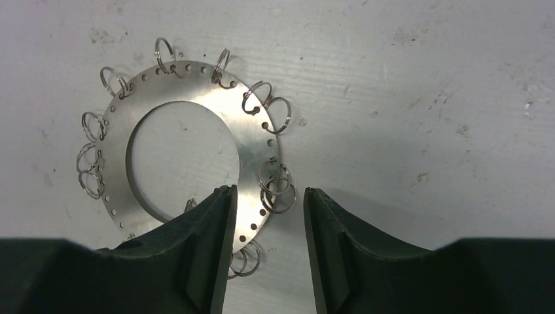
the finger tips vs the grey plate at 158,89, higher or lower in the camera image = Lower
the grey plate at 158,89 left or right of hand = Left
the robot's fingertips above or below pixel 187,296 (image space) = Above
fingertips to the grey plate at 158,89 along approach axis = 0.079 m
